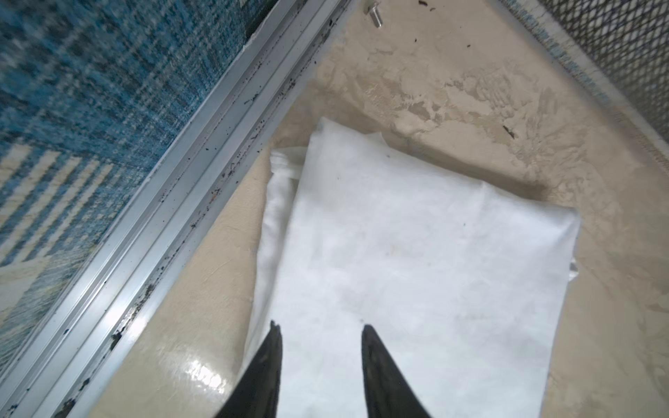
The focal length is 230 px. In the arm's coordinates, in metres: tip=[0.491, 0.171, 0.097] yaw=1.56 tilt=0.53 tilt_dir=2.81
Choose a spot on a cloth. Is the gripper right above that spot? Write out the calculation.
Cloth: at (395, 244)
Where the gripper would land: (303, 288)
Offset right in the picture: about 0.065 m
Offset up in the picture: about 0.025 m
Picture right, in the arm's axes = (cos(yaw), sin(yaw)) = (cos(1.56), sin(1.56)) = (0.011, 1.000)
Picture up, in the arm's axes = (-sin(yaw), cos(yaw)) = (-1.000, 0.011)
Move = offset right * picture right + offset up * picture up = 0.065 * (0.011, 1.000) + 0.025 * (-1.000, 0.011) = (-0.024, 0.065) m
Goal = tip + move = (0.491, 0.171) + (-0.024, 0.065) = (0.467, 0.236) m
Distance to move = sqrt((-0.024)^2 + 0.065^2) = 0.069 m
Lined up (within 0.02 m)? 0.069 >= 0.02, so no
